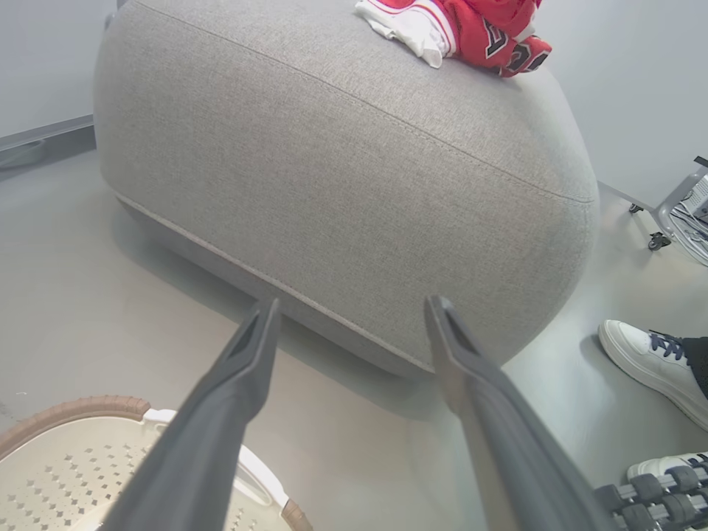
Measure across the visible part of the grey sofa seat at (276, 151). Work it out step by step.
Physical span ≈ 49.6 cm
Endpoints: (95, 87), (585, 262)
Span in the image = √((585 - 95)² + (262 - 87)²) = 520 px
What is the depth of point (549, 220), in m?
0.282
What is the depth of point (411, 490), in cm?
39.6
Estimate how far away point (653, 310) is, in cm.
85.2
